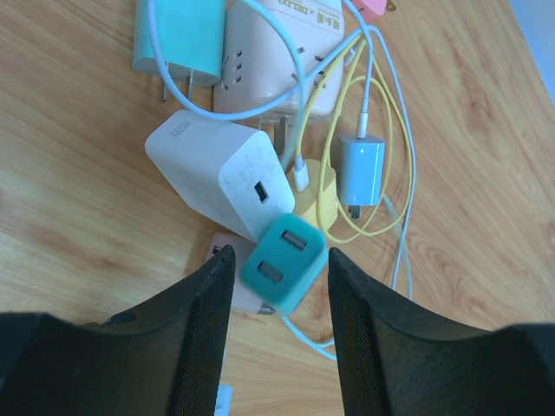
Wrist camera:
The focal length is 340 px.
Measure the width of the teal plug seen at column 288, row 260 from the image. Best guess: 1.2 inches.
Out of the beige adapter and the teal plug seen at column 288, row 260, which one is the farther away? I'd go with the beige adapter.
